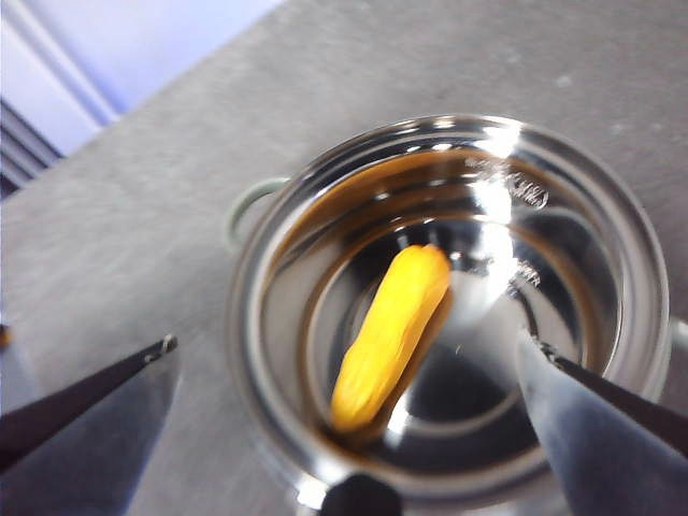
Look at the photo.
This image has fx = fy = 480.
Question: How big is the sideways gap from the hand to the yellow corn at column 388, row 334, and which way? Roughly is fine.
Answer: 2 cm right

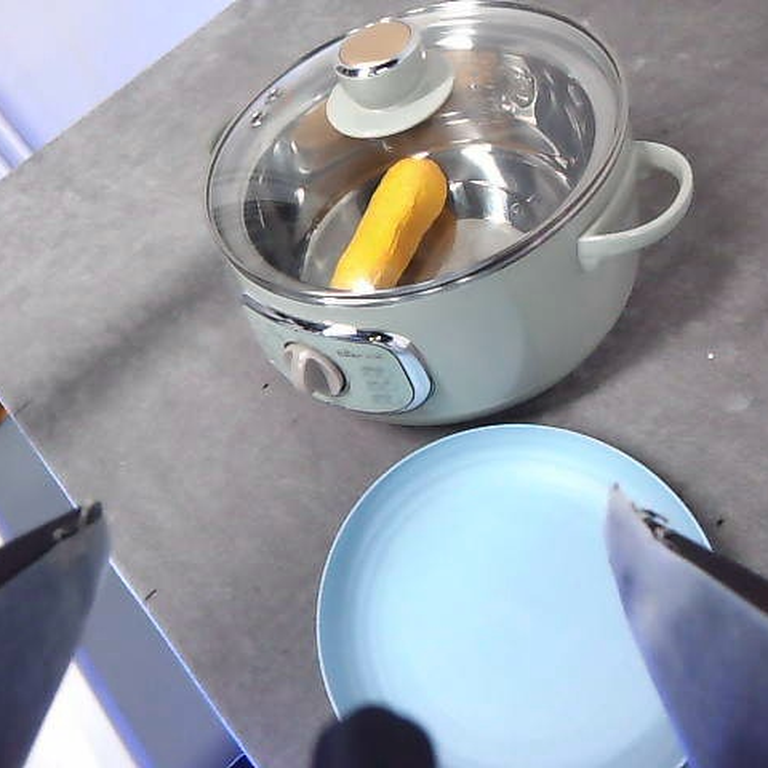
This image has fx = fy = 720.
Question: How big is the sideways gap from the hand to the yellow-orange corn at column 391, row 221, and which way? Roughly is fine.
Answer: 2 cm right

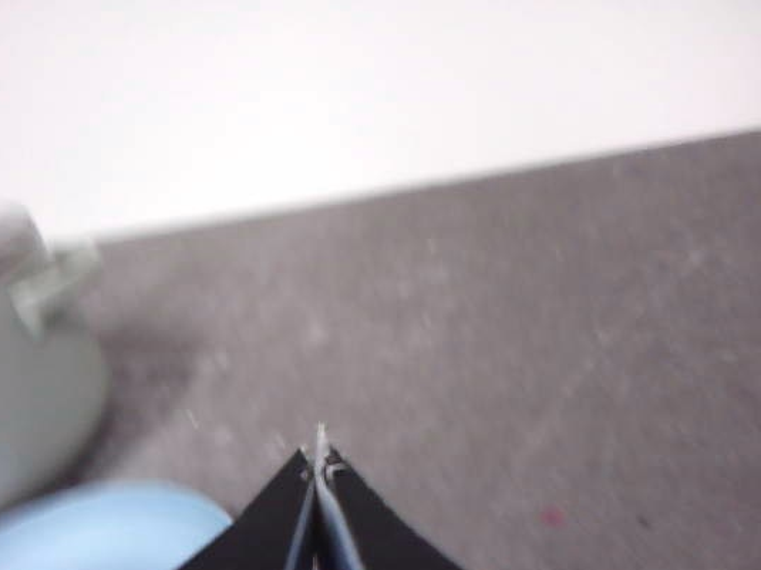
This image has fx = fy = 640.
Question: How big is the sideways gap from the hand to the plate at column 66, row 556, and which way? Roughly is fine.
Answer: 13 cm left

